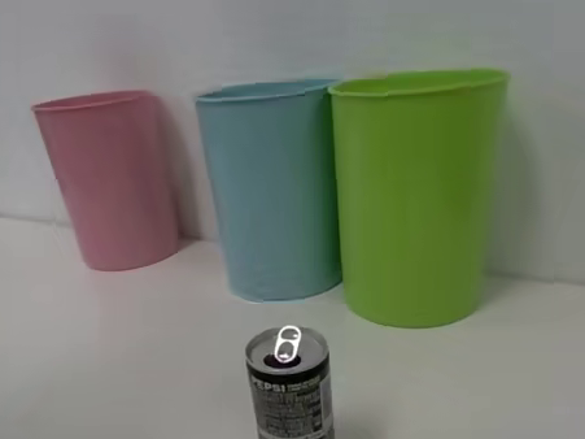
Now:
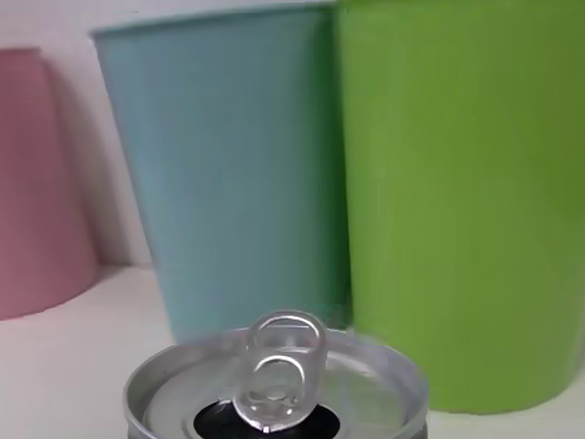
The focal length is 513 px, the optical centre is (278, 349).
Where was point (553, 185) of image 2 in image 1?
[439, 194]
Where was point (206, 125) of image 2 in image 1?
[259, 155]
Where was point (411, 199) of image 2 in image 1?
[367, 200]
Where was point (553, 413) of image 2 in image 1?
[454, 328]
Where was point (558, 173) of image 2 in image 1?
[442, 188]
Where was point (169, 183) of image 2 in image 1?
[236, 186]
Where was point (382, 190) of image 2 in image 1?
[353, 194]
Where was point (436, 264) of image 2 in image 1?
[382, 236]
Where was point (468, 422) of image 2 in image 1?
[403, 331]
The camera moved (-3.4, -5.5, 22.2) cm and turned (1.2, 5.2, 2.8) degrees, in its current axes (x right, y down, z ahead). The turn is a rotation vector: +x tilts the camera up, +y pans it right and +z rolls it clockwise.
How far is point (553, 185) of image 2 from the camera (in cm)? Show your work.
Same point in image 1: (439, 194)
Lens distortion: small
With the camera's turn undone = (439, 194) rotated by (-1.2, -5.2, -2.8) degrees = (381, 203)
Parallax in x = 381 - 553 = -172 px
Pixels from centre = 381 - 278 = 103 px
Depth = (focal length * move right - pixels from centre * move ahead) / parallax = (513 * (-3.4) - 103 * 22.2) / (-172) = (-1744.2 - 2286.6) / (-172) = -4030.8 / (-172) = 23.4 cm
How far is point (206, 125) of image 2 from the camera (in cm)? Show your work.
Same point in image 1: (259, 155)
Lens distortion: small
With the camera's turn undone = (259, 155) rotated by (-1.2, -5.2, -2.8) degrees = (203, 168)
Parallax in y = 168 - 125 = 43 px
Pixels from centre = 168 - 349 = -181 px
Depth = (focal length * move down - pixels from centre * move ahead) / parallax = (513 * (-5.5) - (-181) * 22.2) / 43 = (-2821.5 - (-4018.2)) / 43 = 1196.7 / 43 = 27.8 cm
